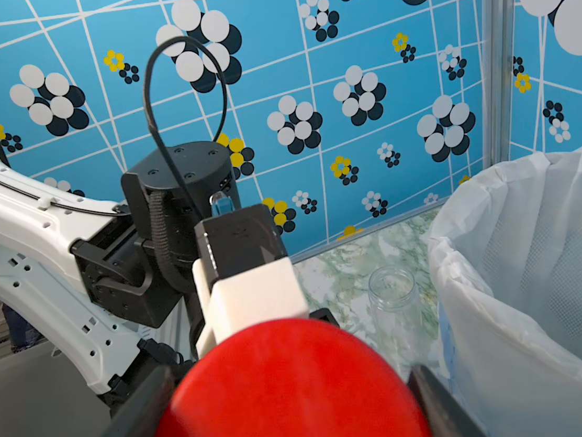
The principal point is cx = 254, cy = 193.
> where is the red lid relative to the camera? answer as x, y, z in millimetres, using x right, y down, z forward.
[3, 46, 74]
